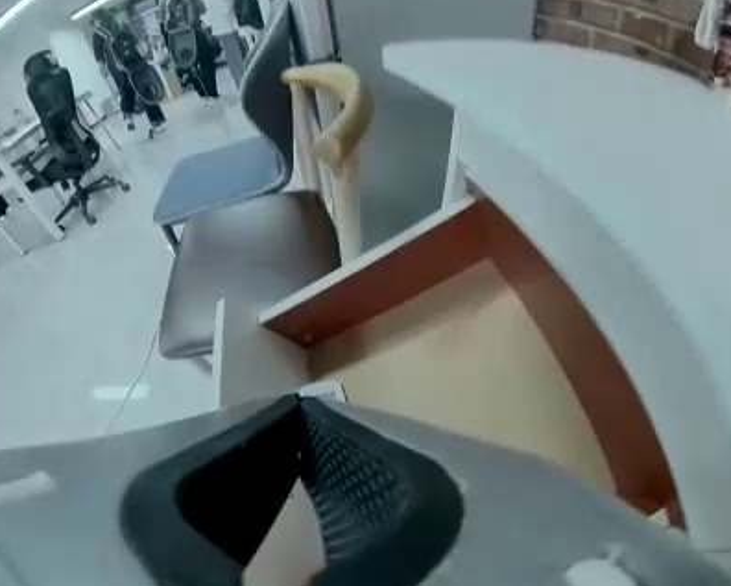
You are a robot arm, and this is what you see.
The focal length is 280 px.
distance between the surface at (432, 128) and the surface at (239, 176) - 0.503 meters.
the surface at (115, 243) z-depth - 1.166 meters.
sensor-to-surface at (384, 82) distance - 0.479 meters.
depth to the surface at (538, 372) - 0.263 meters.
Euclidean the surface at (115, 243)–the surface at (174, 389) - 1.070 meters.
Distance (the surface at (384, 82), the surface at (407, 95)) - 0.059 meters.
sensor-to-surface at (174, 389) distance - 0.772 meters.
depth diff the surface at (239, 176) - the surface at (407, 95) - 0.129 meters.
